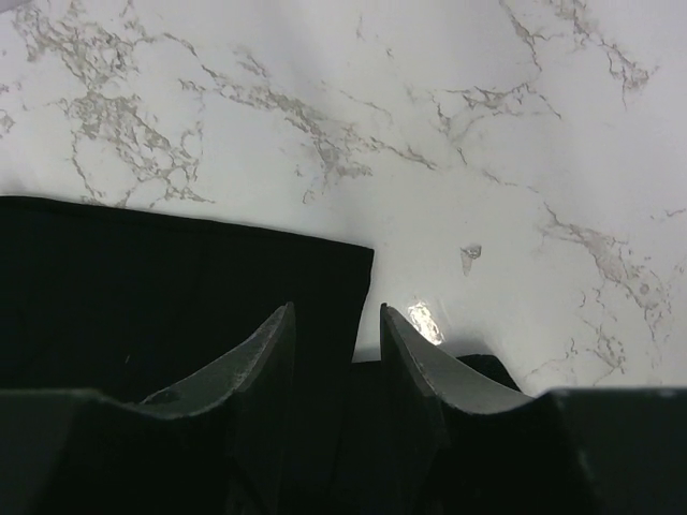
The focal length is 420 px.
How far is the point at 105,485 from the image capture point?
3.8 centimetres

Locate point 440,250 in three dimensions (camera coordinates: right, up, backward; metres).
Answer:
(0.044, 0.004, -0.188)

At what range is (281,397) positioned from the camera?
0.387 feet

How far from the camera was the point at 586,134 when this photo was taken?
0.601 feet

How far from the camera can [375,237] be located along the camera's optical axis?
188mm

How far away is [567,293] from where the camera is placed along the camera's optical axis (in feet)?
0.618

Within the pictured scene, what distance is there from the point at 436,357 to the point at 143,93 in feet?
0.562

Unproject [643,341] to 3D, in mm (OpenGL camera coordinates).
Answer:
(138, -38, -189)

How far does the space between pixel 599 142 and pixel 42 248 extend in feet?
0.834

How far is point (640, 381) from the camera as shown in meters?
0.191

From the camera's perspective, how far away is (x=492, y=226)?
0.187m

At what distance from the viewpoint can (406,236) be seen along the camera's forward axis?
188 millimetres

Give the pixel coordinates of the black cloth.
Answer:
[161,279]

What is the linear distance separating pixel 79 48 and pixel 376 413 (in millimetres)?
211

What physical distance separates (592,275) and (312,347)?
130 mm

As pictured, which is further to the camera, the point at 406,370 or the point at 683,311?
the point at 683,311

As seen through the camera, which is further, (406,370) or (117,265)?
(117,265)
